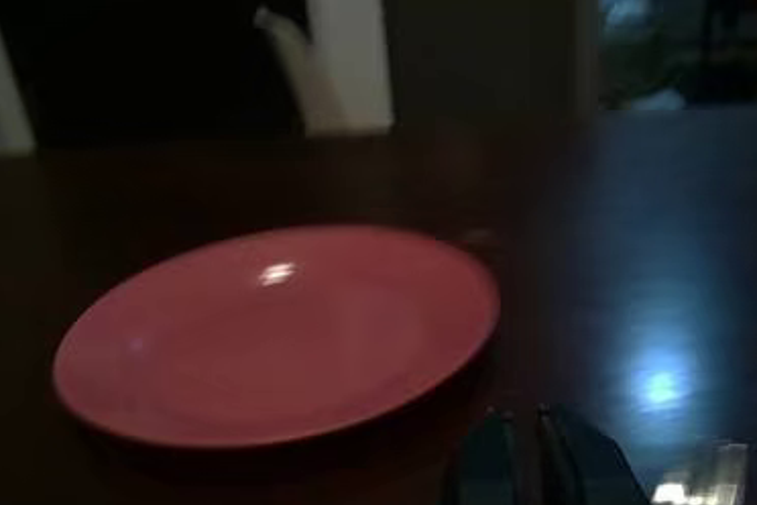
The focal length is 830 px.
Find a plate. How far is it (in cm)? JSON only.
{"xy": [281, 332], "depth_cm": 38.7}
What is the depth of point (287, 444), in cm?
28.9
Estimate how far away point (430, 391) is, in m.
0.307
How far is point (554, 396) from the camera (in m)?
0.328
